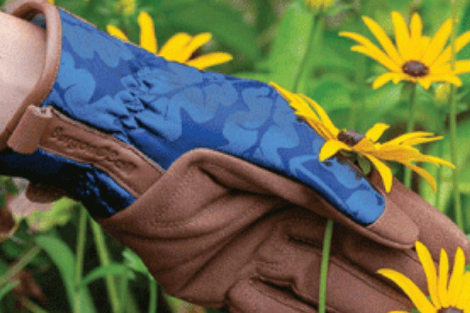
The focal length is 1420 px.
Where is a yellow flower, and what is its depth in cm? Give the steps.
Position in the image: (364, 141)
Endpoints: (272, 84), (451, 167)
Size in the image = √((451 − 272)² + (167 − 84)²) = 197 px
Real size ≈ 9.0 cm
Depth = focal length × real size ÷ size in the image = 1420 × 9.0 ÷ 197 = 64.9 cm
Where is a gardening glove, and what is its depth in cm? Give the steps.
Position in the image: (216, 190)
Endpoints: (15, 13), (410, 305)
Size in the image = √((410 − 15)² + (305 − 13)²) = 491 px
Real size ≈ 23.9 cm
Depth = focal length × real size ÷ size in the image = 1420 × 23.9 ÷ 491 = 69.1 cm
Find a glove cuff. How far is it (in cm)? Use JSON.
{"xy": [42, 83], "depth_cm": 65.5}
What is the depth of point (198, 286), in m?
0.734
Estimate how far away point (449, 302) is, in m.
0.656
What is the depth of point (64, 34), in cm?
66.6
